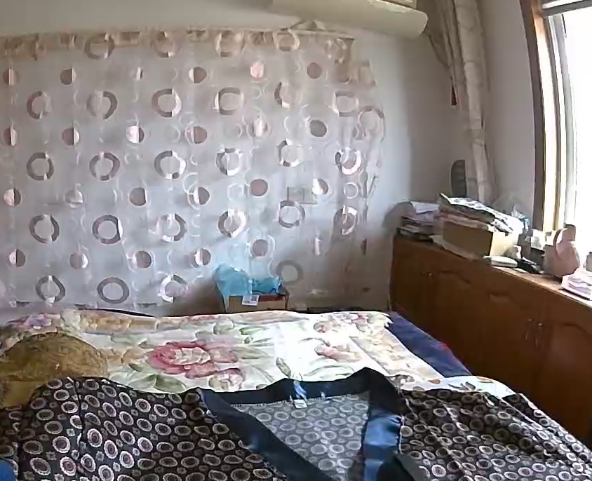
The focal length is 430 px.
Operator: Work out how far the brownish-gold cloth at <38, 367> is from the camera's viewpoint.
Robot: 0.35m
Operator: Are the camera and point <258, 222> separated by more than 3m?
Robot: Nope
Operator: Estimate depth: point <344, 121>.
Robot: 2.26m
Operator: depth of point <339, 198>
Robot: 2.31m
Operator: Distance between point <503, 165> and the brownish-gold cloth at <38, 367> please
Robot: 2.31m
